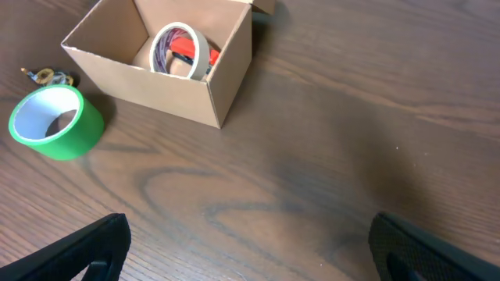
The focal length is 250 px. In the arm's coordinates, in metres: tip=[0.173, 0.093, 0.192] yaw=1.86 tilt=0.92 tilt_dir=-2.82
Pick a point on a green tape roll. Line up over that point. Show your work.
Green tape roll: at (58, 98)
Spot straight below the gripper: (255, 260)
Error right in the picture ≈ -0.270 m
Error up in the picture ≈ 0.196 m
Picture right, in the arm's axes = (cos(yaw), sin(yaw)) = (cos(1.86), sin(1.86)) = (-0.285, 0.958)
Picture up, in the arm's axes = (-sin(yaw), cos(yaw)) = (-0.958, -0.285)
Move = error right * picture right + error up * picture up = -0.270 * (-0.285, 0.958) + 0.196 * (-0.958, -0.285) = (-0.111, -0.315) m
New position = tip + move = (0.173, 0.093) + (-0.111, -0.315) = (0.062, -0.222) m
Distance to move = sqrt((-0.111)^2 + (-0.315)^2) = 0.334 m
Lined up to begin with (within 0.02 m)? 0.334 >= 0.02, so no
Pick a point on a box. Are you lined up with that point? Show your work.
Box: at (106, 44)
Spot straight below the gripper: (255, 260)
Error right in the picture ≈ -0.207 m
Error up in the picture ≈ 0.269 m
Picture right, in the arm's axes = (cos(yaw), sin(yaw)) = (cos(1.86), sin(1.86)) = (-0.285, 0.958)
Picture up, in the arm's axes = (-sin(yaw), cos(yaw)) = (-0.958, -0.285)
Move = error right * picture right + error up * picture up = -0.207 * (-0.285, 0.958) + 0.269 * (-0.958, -0.285) = (-0.199, -0.275) m
New position = tip + move = (0.173, 0.093) + (-0.199, -0.275) = (-0.026, -0.182) m
Distance to move = sqrt((-0.199)^2 + (-0.275)^2) = 0.339 m
Lined up (within 0.02 m)? 0.339 >= 0.02, so no
